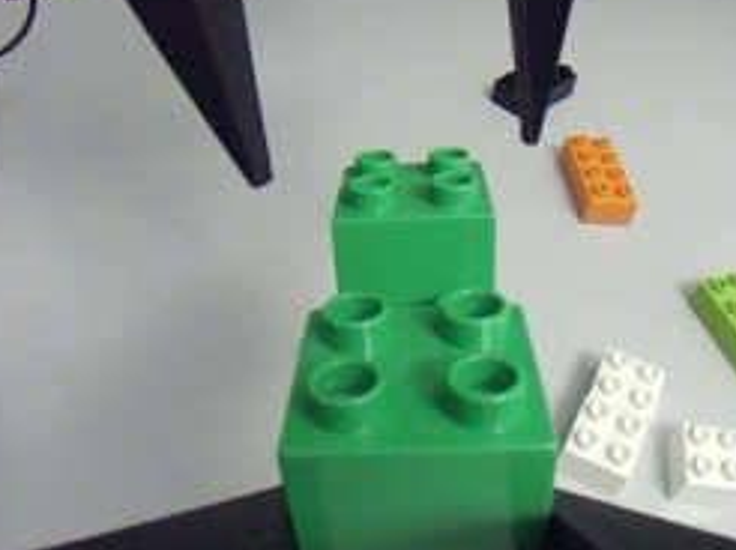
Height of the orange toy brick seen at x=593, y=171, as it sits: 23 mm
